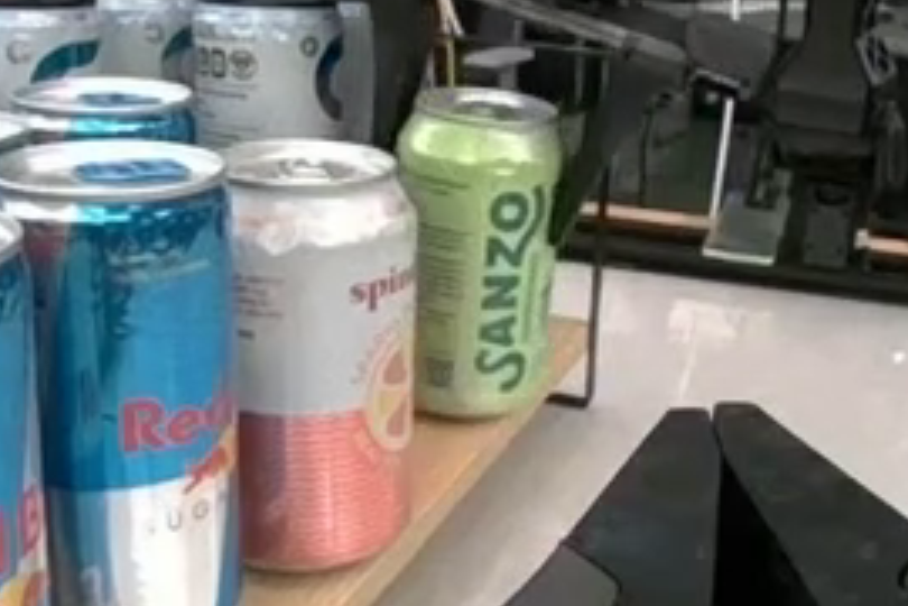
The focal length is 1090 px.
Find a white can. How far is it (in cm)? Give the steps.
Location: (324, 217)
Endpoints: (319, 143), (337, 564)
Apparent span = sqrt((337 - 319)^2 + (564 - 143)^2) = 421 px
True span: about 12.3 cm
Distance from the camera = focal length * true span / apparent span = 1090 * 12.3 / 421 = 31.8 cm
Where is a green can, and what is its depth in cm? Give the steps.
Location: (479, 136)
Endpoints: (479, 89), (479, 415)
Apparent span = 415 - 89 = 326 px
True span: about 12.5 cm
Distance from the camera = focal length * true span / apparent span = 1090 * 12.5 / 326 = 41.8 cm
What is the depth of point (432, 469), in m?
0.391
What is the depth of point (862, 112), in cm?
69.6
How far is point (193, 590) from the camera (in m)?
0.261
